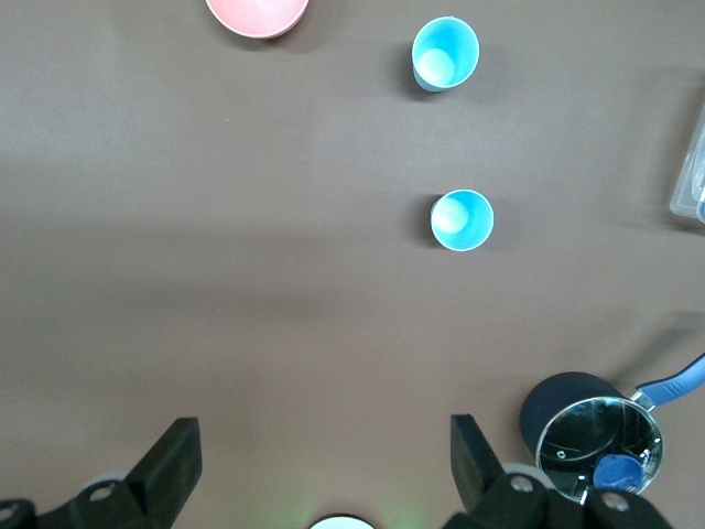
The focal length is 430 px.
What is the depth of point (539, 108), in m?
0.57
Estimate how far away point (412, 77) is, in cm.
56.8
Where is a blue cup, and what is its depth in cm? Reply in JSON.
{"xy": [446, 44], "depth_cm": 53.6}
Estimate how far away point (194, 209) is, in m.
0.62
